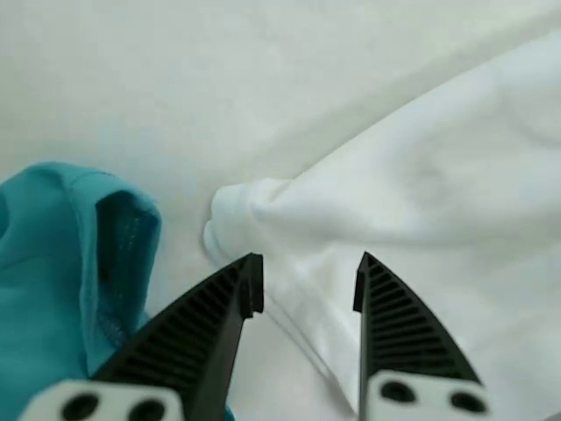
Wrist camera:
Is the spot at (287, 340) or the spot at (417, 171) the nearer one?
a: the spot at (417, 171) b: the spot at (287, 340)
a
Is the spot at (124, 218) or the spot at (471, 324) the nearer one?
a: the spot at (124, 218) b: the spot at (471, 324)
a
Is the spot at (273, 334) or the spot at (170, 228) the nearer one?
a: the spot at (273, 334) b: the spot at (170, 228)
b
